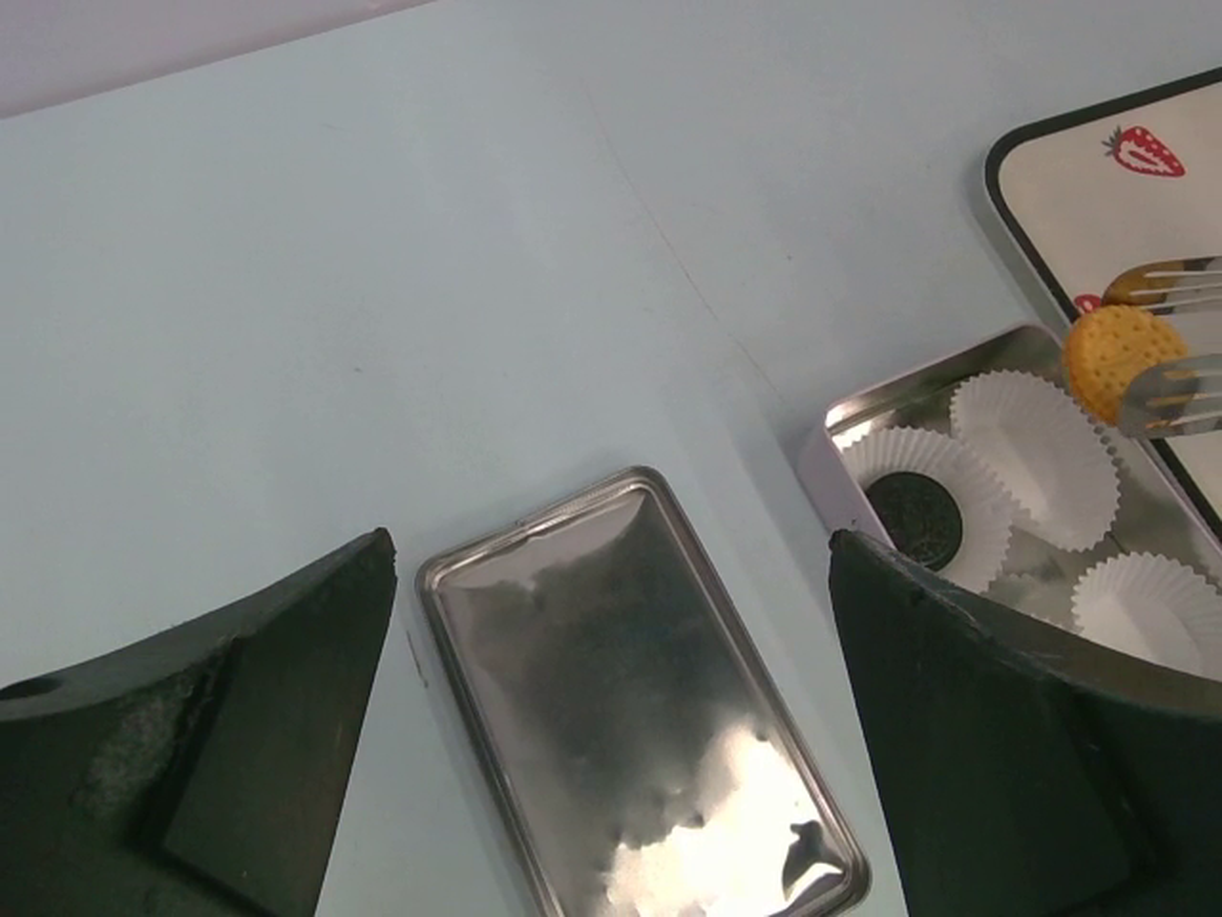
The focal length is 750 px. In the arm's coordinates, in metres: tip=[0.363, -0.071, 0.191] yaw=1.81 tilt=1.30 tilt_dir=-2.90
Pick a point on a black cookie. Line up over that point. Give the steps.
Black cookie: pixel (919, 511)
Spot straight below the gripper: (625, 679)
Error right in the picture ≈ 0.130 m
Error up in the picture ≈ 0.068 m
Picture right, in the arm's axes = (cos(yaw), sin(yaw)) = (cos(1.81), sin(1.81)) = (-0.237, 0.972)
Picture up, in the arm's axes = (-sin(yaw), cos(yaw)) = (-0.972, -0.237)
Move = error right * picture right + error up * picture up = 0.130 * (-0.237, 0.972) + 0.068 * (-0.972, -0.237) = (-0.097, 0.110) m
Goal = tip + move = (0.363, -0.071) + (-0.097, 0.110) = (0.266, 0.039) m
Distance to move = sqrt((-0.097)^2 + 0.110^2) = 0.147 m
Lined up before the move (within 0.02 m)? 0.147 >= 0.02, so no
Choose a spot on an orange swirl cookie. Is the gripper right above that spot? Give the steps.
Orange swirl cookie: pixel (1114, 342)
Spot straight below the gripper: (625, 679)
Error right in the picture ≈ 0.180 m
Error up in the picture ≈ 0.103 m
Picture right, in the arm's axes = (cos(yaw), sin(yaw)) = (cos(1.81), sin(1.81)) = (-0.237, 0.972)
Picture up, in the arm's axes = (-sin(yaw), cos(yaw)) = (-0.972, -0.237)
Move = error right * picture right + error up * picture up = 0.180 * (-0.237, 0.972) + 0.103 * (-0.972, -0.237) = (-0.143, 0.151) m
Goal = tip + move = (0.363, -0.071) + (-0.143, 0.151) = (0.220, 0.080) m
Distance to move = sqrt((-0.143)^2 + 0.151^2) = 0.208 m
Lined up (within 0.02 m)? 0.208 >= 0.02, so no
